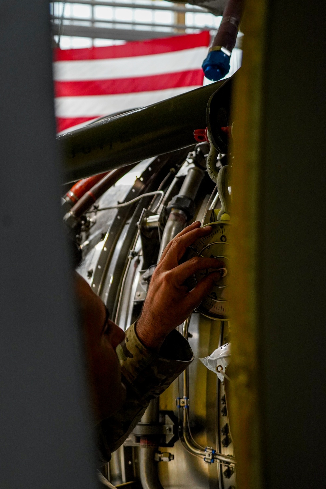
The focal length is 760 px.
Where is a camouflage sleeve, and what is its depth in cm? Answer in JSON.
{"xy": [141, 383], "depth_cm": 157.3}
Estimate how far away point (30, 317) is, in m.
0.857
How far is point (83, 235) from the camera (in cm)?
234.6
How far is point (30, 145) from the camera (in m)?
0.865
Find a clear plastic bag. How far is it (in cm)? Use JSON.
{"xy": [219, 361], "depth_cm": 144.9}
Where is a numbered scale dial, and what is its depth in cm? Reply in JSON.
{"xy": [212, 251], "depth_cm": 133.0}
